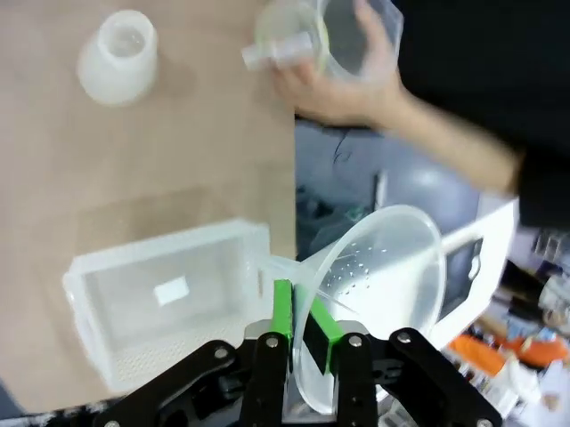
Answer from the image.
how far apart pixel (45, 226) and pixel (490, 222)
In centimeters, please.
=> 147.1 centimeters
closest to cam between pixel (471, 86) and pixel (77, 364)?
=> pixel (471, 86)
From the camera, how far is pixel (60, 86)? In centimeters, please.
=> 31.3 centimeters
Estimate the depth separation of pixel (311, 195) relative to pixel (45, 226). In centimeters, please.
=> 132.7 centimeters
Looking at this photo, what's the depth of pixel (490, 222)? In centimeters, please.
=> 120.0 centimeters
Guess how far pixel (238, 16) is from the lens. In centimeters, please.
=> 40.9 centimeters
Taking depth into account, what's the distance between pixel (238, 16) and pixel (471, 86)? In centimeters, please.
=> 33.8 centimeters
